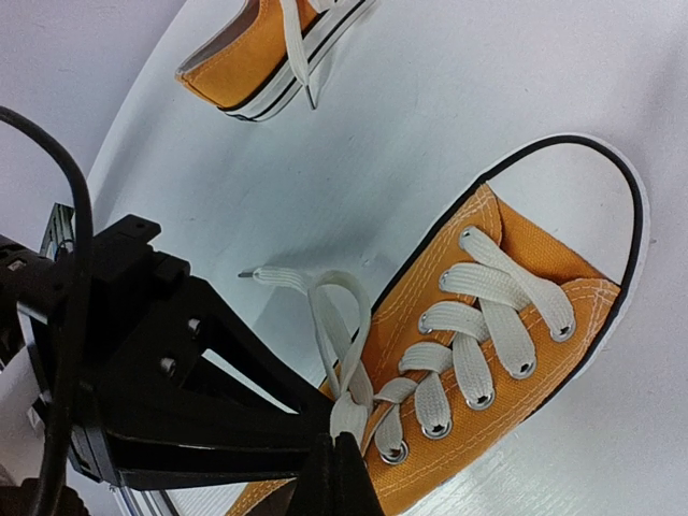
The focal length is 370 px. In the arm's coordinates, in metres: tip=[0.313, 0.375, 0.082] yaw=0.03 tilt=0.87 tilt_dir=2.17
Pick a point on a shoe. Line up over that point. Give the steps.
Shoe: pixel (514, 289)
Going straight down, the gripper lands at: (380, 428)
Offset right in the picture ≈ 0.043 m
Offset up in the picture ≈ 0.044 m
Picture right, in the arm's axes = (cos(yaw), sin(yaw)) = (cos(0.03), sin(0.03)) = (1.000, 0.030)
Picture up, in the arm's axes = (-sin(yaw), cos(yaw)) = (-0.030, 1.000)
Move = offset right × picture right + offset up × picture up = 0.043 × (1.000, 0.030) + 0.044 × (-0.030, 1.000) = (0.042, 0.045) m
Goal = tip + move = (0.313, 0.375) + (0.042, 0.045) = (0.355, 0.420) m
Length of the move = √(0.042² + 0.045²) = 0.062 m
Lined up to begin with (within 0.02 m)? 0.062 ≥ 0.02, so no
